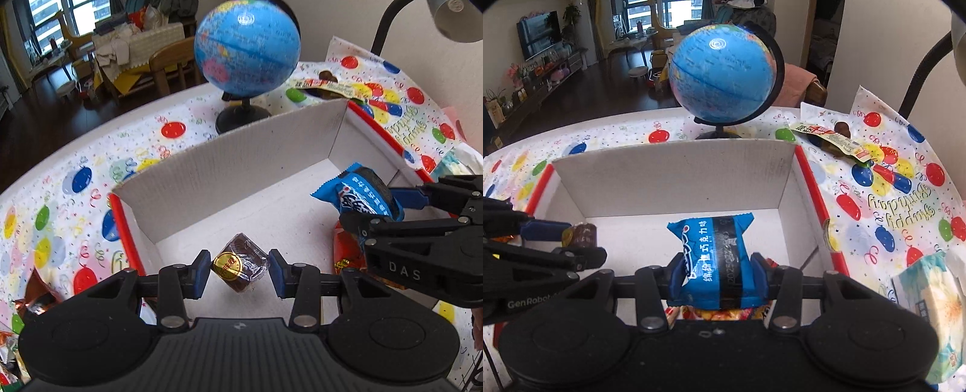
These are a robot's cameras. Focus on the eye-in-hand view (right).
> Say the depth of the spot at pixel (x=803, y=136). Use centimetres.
39.7cm
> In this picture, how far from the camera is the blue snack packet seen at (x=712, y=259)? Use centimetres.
12.7cm
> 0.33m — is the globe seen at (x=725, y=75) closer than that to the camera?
yes
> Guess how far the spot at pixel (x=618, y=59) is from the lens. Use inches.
126.8in
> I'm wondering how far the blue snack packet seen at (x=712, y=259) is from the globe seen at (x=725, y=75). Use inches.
7.5in
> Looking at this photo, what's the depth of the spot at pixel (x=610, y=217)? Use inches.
11.2in
